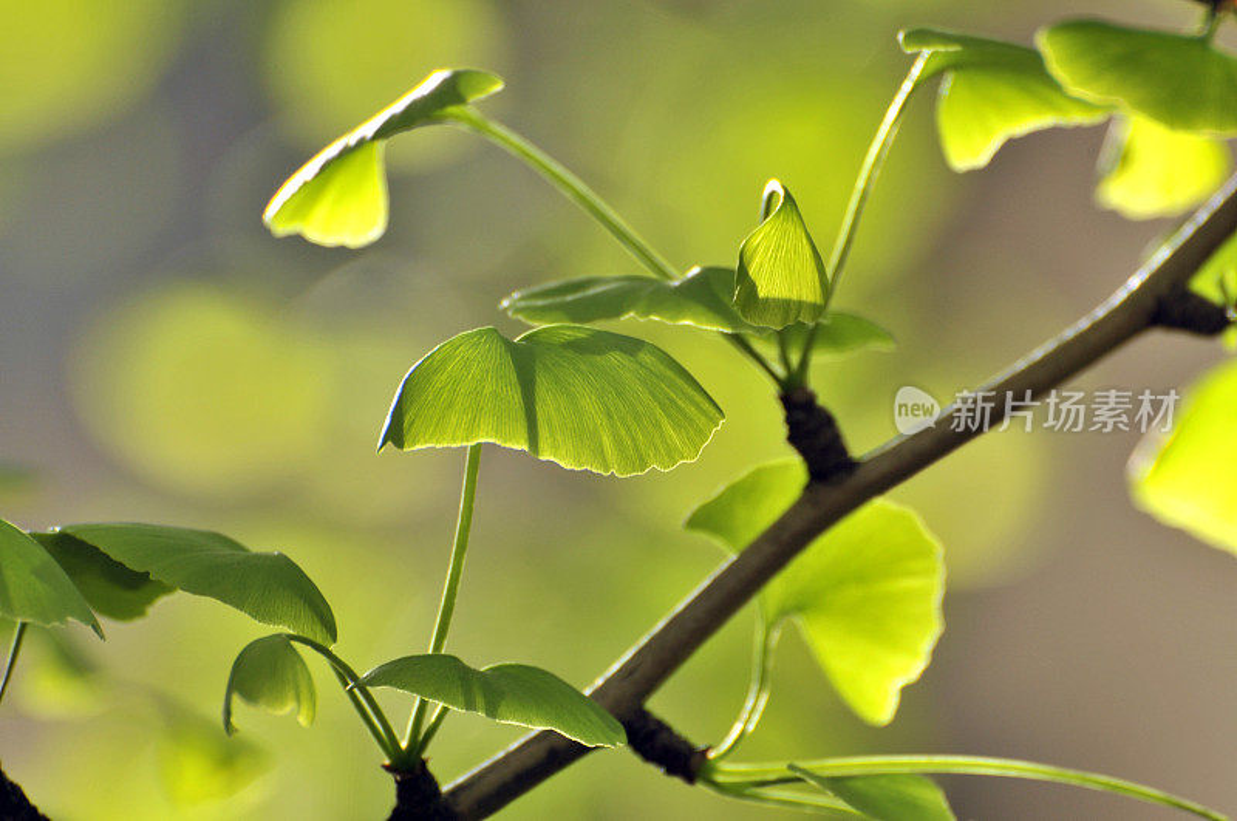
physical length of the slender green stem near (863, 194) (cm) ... 5
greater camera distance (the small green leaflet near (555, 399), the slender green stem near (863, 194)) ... slender green stem
